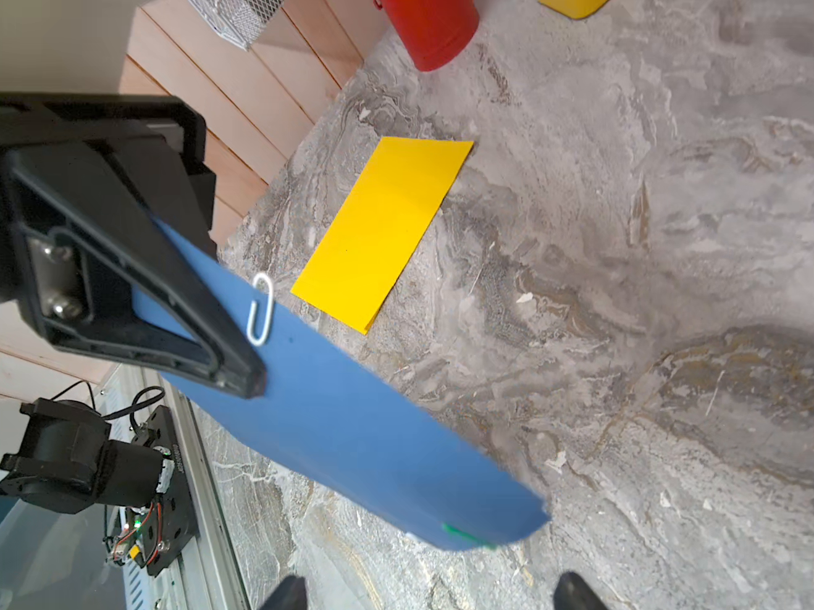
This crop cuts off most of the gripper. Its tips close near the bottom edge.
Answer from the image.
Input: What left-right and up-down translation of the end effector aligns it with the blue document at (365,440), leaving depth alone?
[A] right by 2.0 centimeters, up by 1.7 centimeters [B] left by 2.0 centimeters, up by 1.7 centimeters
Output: [B] left by 2.0 centimeters, up by 1.7 centimeters
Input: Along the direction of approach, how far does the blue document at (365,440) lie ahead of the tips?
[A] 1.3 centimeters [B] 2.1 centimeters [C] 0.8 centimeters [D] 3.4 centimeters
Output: [D] 3.4 centimeters
